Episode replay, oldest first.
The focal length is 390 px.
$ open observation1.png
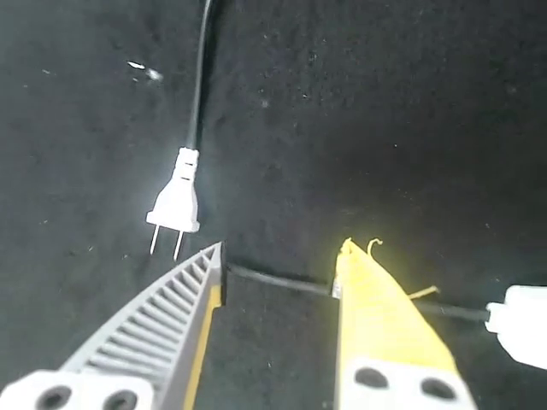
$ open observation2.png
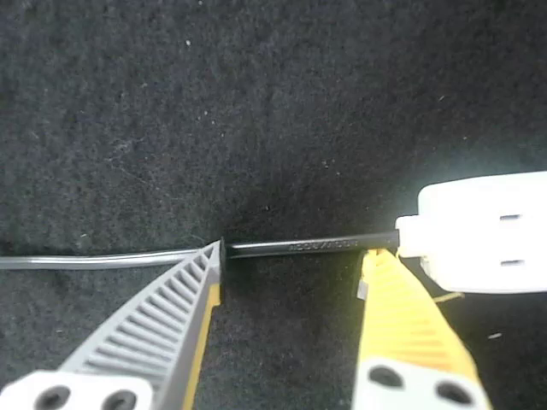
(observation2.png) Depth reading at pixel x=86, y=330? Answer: 0.131 m
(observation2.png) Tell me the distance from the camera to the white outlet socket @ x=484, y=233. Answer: 0.099 m
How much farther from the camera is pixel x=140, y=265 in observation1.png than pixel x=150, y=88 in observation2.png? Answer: 0.085 m
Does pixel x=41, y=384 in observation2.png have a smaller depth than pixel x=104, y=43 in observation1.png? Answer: yes
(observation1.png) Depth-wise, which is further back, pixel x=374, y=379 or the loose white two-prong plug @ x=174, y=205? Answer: the loose white two-prong plug @ x=174, y=205
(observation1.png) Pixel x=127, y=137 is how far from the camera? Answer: 0.194 m
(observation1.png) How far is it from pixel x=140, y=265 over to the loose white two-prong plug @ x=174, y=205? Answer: 0.042 m
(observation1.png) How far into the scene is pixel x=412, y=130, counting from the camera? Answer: 0.169 m
